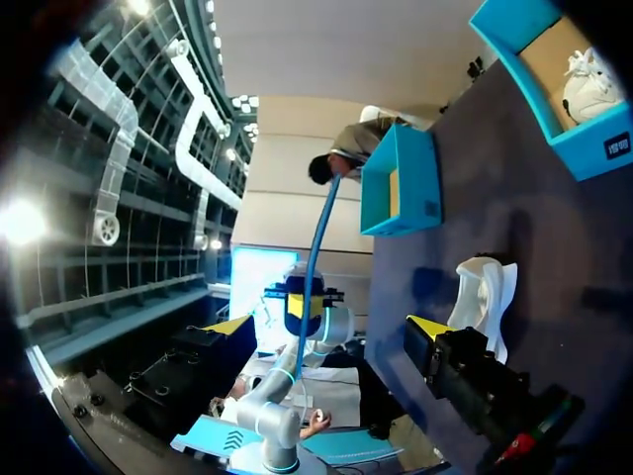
**Question:** Depth reading at the insole located at [482, 298]?
**Answer:** 0.32 meters

**Question:** Depth reading at the point at [342, 112]?
**Answer:** 1.96 meters

**Question:** Depth reading at the point at [359, 268]?
**Answer:** 2.16 meters

**Question:** Depth reading at the point at [349, 293]?
**Answer:** 2.21 meters

**Question:** Depth reading at the point at [232, 81]?
**Answer:** 1.07 meters

**Question:** Depth reading at the point at [486, 219]?
**Answer:** 0.36 meters

